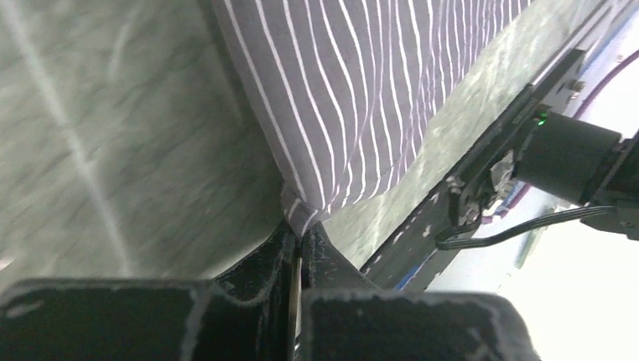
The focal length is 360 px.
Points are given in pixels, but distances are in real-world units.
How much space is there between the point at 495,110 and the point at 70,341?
0.281 meters

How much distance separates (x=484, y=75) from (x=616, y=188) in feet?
0.408

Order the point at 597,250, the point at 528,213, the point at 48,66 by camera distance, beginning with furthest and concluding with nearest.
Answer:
1. the point at 597,250
2. the point at 528,213
3. the point at 48,66

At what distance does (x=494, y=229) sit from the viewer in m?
0.406

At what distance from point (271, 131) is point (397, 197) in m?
0.118

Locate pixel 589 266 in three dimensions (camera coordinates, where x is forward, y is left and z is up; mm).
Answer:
(744, -558, -179)

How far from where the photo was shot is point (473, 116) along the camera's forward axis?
0.236 metres

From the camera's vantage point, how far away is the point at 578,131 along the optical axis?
273 mm

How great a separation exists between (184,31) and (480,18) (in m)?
0.152

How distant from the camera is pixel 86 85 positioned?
0.080 m

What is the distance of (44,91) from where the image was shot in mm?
75

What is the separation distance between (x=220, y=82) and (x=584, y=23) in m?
0.354

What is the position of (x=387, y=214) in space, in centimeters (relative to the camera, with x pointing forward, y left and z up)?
(21.3, -4.0, -2.0)

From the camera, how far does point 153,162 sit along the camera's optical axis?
0.323 feet

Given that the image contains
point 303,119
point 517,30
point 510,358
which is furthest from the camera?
point 517,30

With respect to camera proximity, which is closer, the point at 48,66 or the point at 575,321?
the point at 48,66

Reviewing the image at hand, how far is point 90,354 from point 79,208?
0.073 meters

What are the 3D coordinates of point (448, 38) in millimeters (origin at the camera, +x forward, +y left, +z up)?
(166, -60, 66)

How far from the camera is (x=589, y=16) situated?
315 mm

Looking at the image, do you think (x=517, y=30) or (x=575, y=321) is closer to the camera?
(x=517, y=30)

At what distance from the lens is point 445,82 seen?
0.184 m

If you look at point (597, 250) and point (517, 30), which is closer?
point (517, 30)

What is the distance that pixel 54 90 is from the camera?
0.249ft
